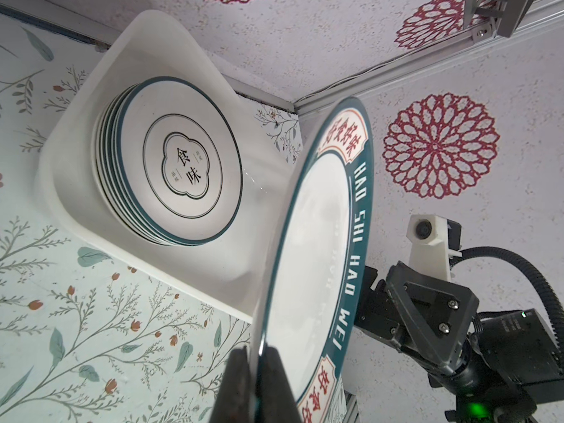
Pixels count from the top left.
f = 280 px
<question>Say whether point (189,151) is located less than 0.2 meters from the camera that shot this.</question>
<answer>No.</answer>
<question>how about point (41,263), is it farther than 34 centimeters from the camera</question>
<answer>No.</answer>
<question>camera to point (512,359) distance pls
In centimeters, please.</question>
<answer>26.3 centimeters.</answer>
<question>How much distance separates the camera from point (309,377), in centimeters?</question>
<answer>17.2 centimeters.</answer>
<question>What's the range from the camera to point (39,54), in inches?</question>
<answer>9.7 inches.</answer>
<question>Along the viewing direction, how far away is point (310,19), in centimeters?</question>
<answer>41.9 centimeters.</answer>
